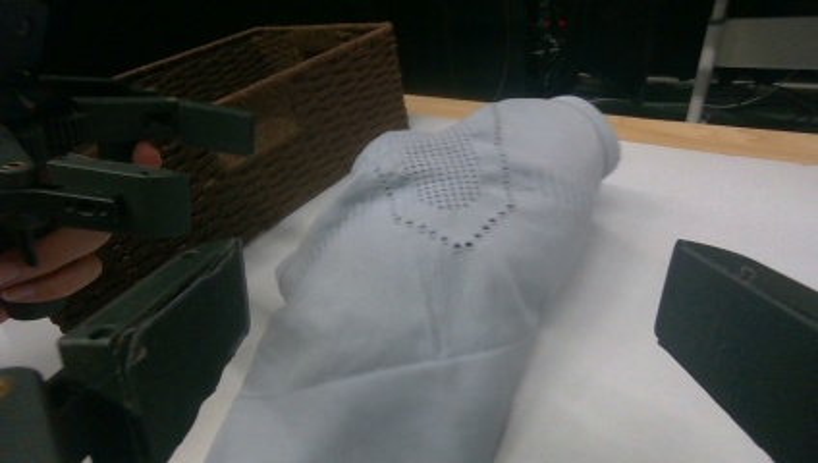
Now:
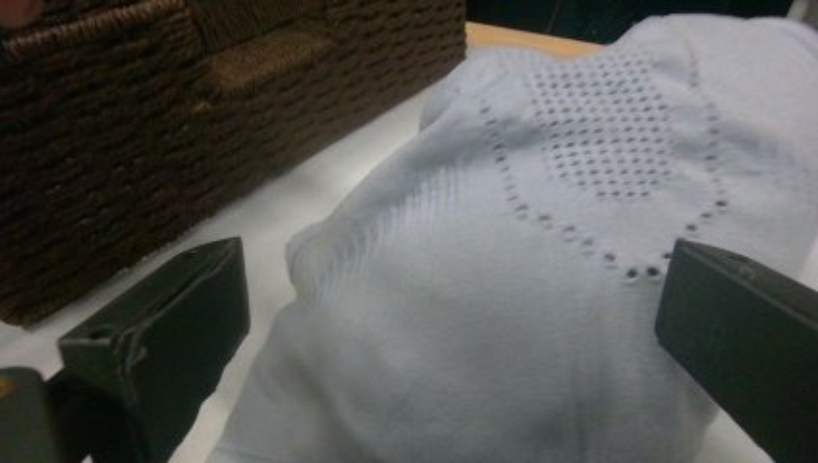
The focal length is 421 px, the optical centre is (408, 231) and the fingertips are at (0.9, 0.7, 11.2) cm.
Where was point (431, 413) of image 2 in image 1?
[356, 332]
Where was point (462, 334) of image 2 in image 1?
[370, 287]
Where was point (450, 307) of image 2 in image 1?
[363, 274]
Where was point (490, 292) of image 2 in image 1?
[383, 264]
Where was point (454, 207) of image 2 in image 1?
[365, 223]
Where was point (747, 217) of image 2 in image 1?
[527, 212]
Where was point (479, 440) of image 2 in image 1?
[382, 342]
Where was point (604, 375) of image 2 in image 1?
[446, 299]
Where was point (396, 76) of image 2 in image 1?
[353, 146]
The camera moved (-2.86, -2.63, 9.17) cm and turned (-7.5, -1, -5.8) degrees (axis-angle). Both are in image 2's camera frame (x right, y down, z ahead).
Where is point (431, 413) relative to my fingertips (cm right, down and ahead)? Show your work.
Same point in image 1: (356, 332)
Lens distortion: small
Corrected for the turn = (356, 332) rotated by (7.5, 1, 5.8) degrees = (358, 270)
Disparity in y = 270 - 413 = -143 px
Pixels from centre = 270 - 231 = 39 px
Depth = (focal length * move down - pixels from centre * move ahead) / disparity = (421 * (-2.63) - 39 * 9.17) / (-143) = (-1107.23 - 357.63) / (-143) = -1464.86 / (-143) = 10.2 cm
Right of the camera = (x - centre x) * depth / focal length = (431 - 408) * 10.2 / 421 = 0.6 cm
Down from the camera = (y - centre y) * depth / focal length = (413 - 231) * 10.2 / 421 = 4.4 cm
Offset = (right, down, depth) - fingertips = (0.6, 4.4, 10.2) - (0.9, 0.7, 11.2) = (-0.3, 3.7, -1.0) cm
Would the fingertips close on that exact spot? no
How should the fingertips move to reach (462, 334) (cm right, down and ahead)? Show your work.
Same point in image 1: (370, 287)
Lens distortion: small
Corrected for the turn = (370, 287) rotated by (7.5, 1, 5.8) degrees = (375, 228)
Disparity in y = 228 - 334 = -106 px
Pixels from centre = 228 - 231 = -3 px
Depth = (focal length * move down - pixels from centre * move ahead) / disparity = (421 * (-2.63) - (-3) * 9.17) / (-106) = (-1107.23 - (-27.51)) / (-106) = -1079.72 / (-106) = 10.2 cm
Right of the camera = (x - centre x) * depth / focal length = (462 - 408) * 10.2 / 421 = 1.3 cm
Down from the camera = (y - centre y) * depth / focal length = (334 - 231) * 10.2 / 421 = 2.5 cm
Offset = (right, down, depth) - fingertips = (1.3, 2.5, 10.2) - (0.9, 0.7, 11.2) = (0.4, 1.8, -1.0) cm
Would the fingertips close on that exact spot? maybe
